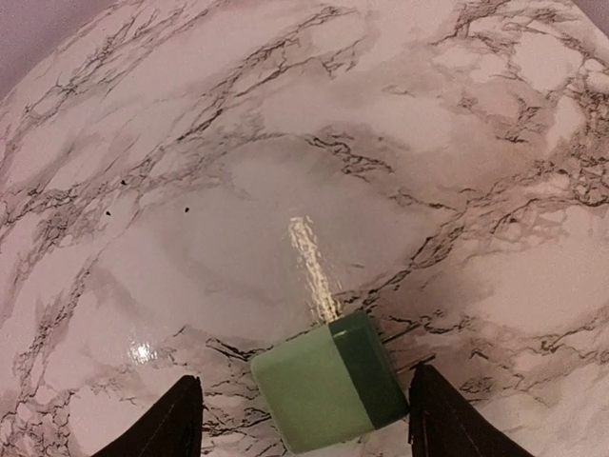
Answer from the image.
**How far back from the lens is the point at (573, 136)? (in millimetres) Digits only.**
121

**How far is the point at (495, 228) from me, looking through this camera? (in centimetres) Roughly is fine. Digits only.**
12

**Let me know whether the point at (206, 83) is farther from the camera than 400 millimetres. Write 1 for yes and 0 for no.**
0

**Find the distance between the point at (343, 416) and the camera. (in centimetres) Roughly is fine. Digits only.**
9

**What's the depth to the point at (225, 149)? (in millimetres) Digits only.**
161

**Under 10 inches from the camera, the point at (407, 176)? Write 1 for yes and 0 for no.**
1

